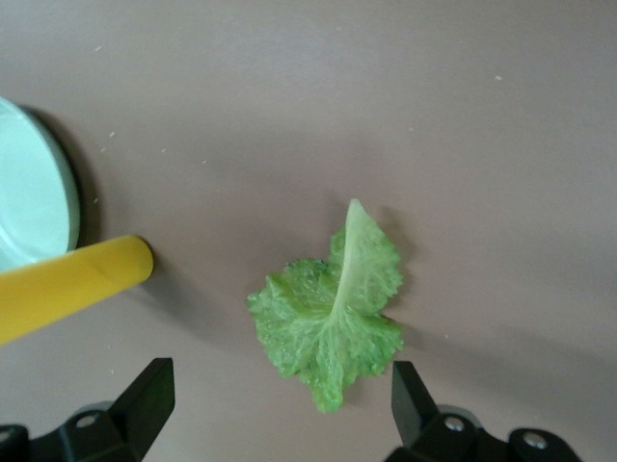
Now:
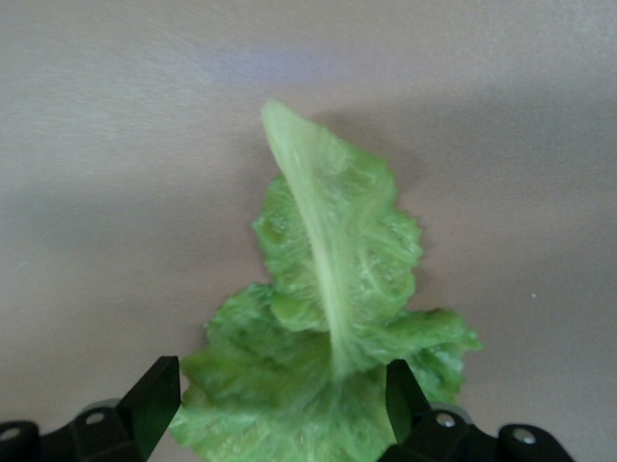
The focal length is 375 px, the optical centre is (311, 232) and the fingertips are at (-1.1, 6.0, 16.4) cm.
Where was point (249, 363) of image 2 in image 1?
[295, 293]
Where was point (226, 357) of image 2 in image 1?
[287, 283]
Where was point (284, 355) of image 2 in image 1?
[311, 299]
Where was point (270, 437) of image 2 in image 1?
[286, 330]
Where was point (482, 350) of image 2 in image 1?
[403, 352]
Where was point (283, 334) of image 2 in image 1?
[317, 290]
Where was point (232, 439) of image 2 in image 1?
[270, 321]
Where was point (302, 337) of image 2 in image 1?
[324, 296]
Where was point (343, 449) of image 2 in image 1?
[316, 356]
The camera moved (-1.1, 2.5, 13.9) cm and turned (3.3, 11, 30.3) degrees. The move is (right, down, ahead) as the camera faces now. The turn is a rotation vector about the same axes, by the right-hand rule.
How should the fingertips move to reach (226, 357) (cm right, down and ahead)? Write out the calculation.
In image 1: (287, 283)
Lens distortion: small
With the camera's turn undone = (287, 283) rotated by (-3.3, -11, -30.3) degrees = (252, 330)
Parallax in y = 330 - 357 = -27 px
Pixels from centre = 330 - 232 = 98 px
Depth = (focal length * move down - pixels from centre * move ahead) / parallax = (375 * 2.5 - 98 * 13.9) / (-27) = (937.5 - 1362.2) / (-27) = -424.7 / (-27) = 15.7 cm
Right of the camera = (x - centre x) * depth / focal length = (226 - 311) * 15.7 / 375 = -3.6 cm
Down from the camera = (y - centre y) * depth / focal length = (357 - 232) * 15.7 / 375 = 5.2 cm
Offset = (right, down, depth) - fingertips = (-3.6, 5.2, 15.7) - (-1.1, 6.0, 16.4) = (-2.5, -0.8, -0.7) cm
Is that point where the fingertips would close? maybe
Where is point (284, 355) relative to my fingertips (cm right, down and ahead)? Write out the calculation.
In image 1: (311, 299)
Lens distortion: small, but the parallax is too slight for a reliable depth
Depth by eye ~ 14.6 cm
Right of the camera = (x - centre x) * depth / focal length = (284 - 311) * 14.6 / 375 = -1.1 cm
Down from the camera = (y - centre y) * depth / focal length = (355 - 232) * 14.6 / 375 = 4.8 cm
Offset = (right, down, depth) - fingertips = (-1.1, 4.8, 14.6) - (-1.1, 6.0, 16.4) = (0.0, -1.2, -1.8) cm
Is that point where the fingertips would close? maybe
